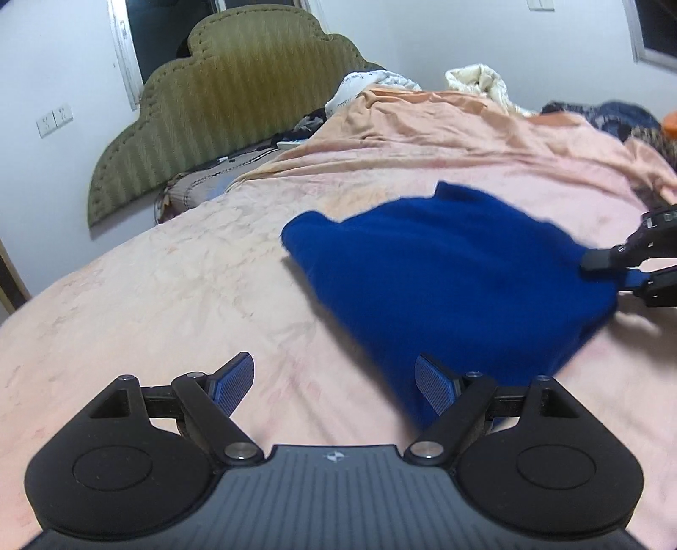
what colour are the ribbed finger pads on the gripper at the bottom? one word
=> Blue
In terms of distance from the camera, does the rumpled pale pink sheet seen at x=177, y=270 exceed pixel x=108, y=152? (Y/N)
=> N
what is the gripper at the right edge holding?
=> a blue cloth
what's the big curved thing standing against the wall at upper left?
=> It's a padded headboard.
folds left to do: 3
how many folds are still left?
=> 3 folds
